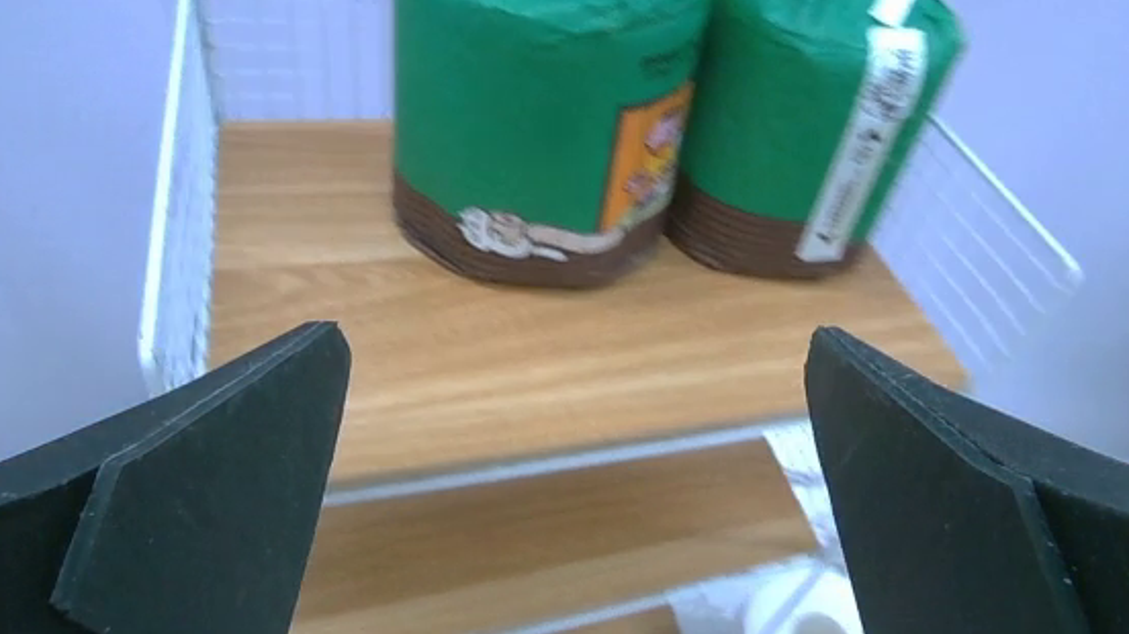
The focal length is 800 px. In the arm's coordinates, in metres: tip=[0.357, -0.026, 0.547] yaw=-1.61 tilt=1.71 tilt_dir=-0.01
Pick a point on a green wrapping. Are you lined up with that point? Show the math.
Green wrapping: pixel (551, 11)
Going straight down, the gripper lands at: (492, 622)
Offset right in the image ≈ -0.009 m, after correcting for the viewing angle (in raw pixels, the point is right of the landing spot)
Offset up in the image ≈ 0.135 m
Image right, in the arm's axes = (cos(yaw), sin(yaw)) = (cos(-1.61), sin(-1.61)) = (-0.039, -0.999)
Image up, in the arm's axes = (-sin(yaw), cos(yaw)) = (0.999, -0.039)
Move = offset right × image right + offset up × image up = -0.009 × (-0.039, -0.999) + 0.135 × (0.999, -0.039) = (0.135, 0.004) m
Goal = tip + move = (0.357, -0.026) + (0.135, 0.004) = (0.492, -0.022) m
Length of the move = √(0.135² + 0.004²) = 0.135 m
Lined up (within 0.02 m)? 0.135 ≥ 0.02, so no
